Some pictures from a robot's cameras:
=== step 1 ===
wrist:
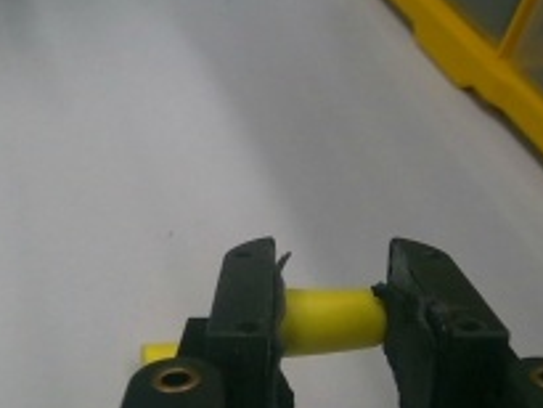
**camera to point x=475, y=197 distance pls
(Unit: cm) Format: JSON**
{"result_cm": 26.3}

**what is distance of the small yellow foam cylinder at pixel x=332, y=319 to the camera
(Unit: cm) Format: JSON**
{"result_cm": 9.5}

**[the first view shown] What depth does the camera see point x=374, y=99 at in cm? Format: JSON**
{"result_cm": 31.0}

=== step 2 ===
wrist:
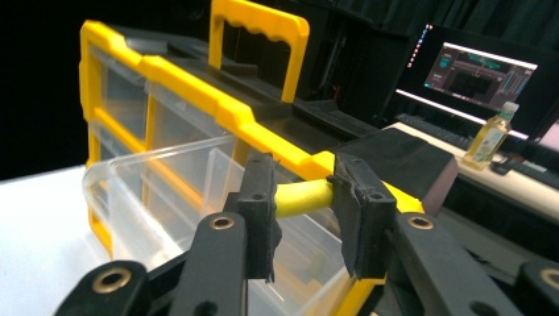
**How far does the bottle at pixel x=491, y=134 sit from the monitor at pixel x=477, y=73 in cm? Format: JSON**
{"result_cm": 47.8}

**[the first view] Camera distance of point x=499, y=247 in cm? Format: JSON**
{"result_cm": 24.1}

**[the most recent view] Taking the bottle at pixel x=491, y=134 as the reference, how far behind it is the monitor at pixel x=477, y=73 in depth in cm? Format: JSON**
{"result_cm": 32.1}

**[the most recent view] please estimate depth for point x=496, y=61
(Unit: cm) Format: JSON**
{"result_cm": 123.6}

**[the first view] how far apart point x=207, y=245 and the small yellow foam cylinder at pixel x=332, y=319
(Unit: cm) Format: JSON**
{"result_cm": 12.9}

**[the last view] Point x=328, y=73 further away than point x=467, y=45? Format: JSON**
{"result": true}

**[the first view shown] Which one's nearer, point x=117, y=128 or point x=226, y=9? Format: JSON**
{"result": "point x=117, y=128"}

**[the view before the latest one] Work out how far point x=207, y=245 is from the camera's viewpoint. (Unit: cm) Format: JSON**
{"result_cm": 21.9}

